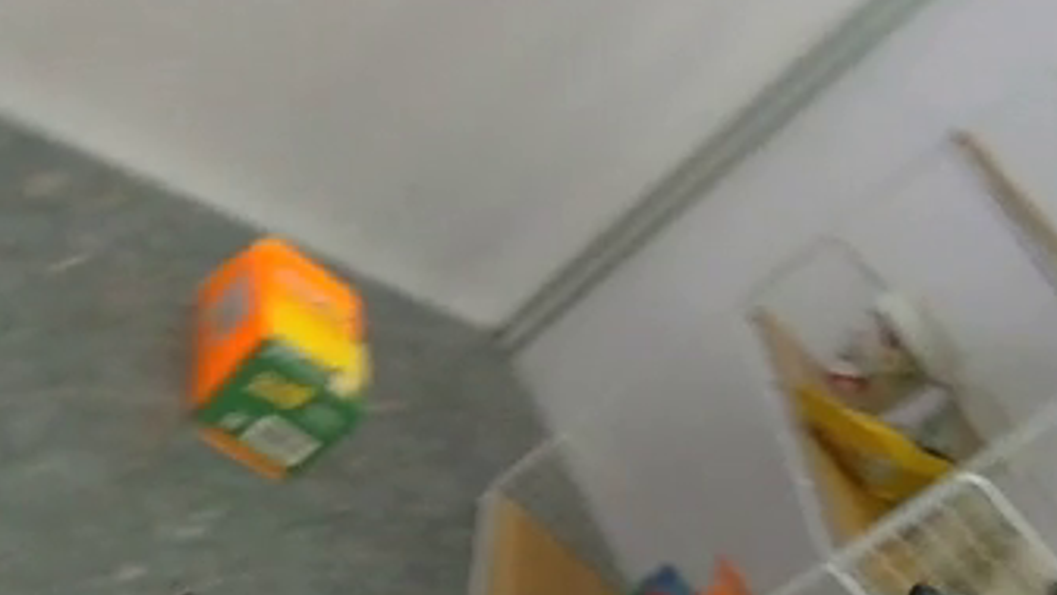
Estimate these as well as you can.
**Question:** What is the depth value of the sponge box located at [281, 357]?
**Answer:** 67.3 cm.

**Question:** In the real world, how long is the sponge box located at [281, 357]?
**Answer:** 14.1 cm.

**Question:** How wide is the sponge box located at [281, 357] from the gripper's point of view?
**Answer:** 9.9 cm.

